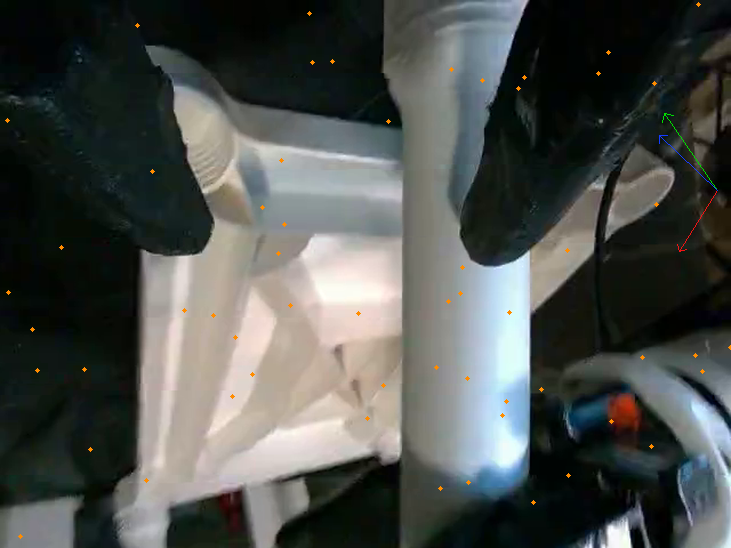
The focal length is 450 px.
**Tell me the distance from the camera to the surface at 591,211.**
roughly 37.4 cm

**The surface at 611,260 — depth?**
roughly 53.3 cm

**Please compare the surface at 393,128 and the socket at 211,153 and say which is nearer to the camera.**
the socket at 211,153

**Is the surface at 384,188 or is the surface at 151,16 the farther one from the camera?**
the surface at 384,188

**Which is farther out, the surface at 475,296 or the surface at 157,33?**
the surface at 157,33

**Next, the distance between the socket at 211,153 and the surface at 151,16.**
roughly 5.8 cm

